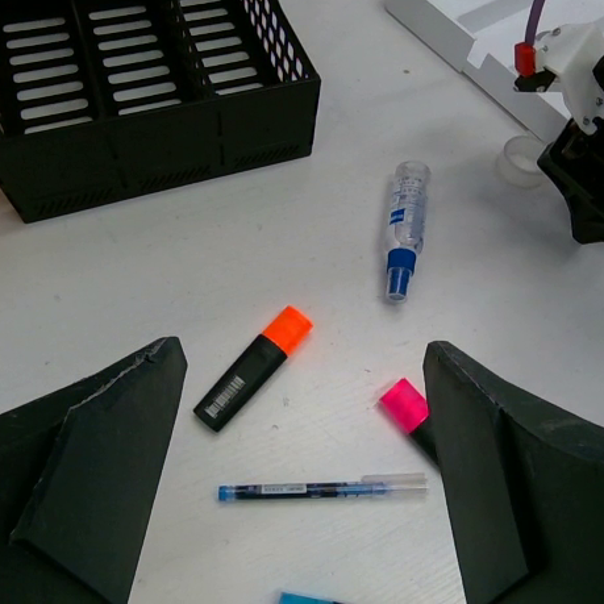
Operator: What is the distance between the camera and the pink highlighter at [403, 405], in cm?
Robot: Somewhere near 36.5 cm.
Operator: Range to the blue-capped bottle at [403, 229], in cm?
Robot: It's 41.9 cm away.
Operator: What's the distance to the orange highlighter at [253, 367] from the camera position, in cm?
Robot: Roughly 36.8 cm from the viewpoint.
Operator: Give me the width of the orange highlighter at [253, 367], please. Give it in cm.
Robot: Maybe 2.5 cm.
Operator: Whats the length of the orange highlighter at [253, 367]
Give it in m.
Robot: About 0.105 m.
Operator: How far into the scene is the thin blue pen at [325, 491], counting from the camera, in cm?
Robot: Close to 34.2 cm.
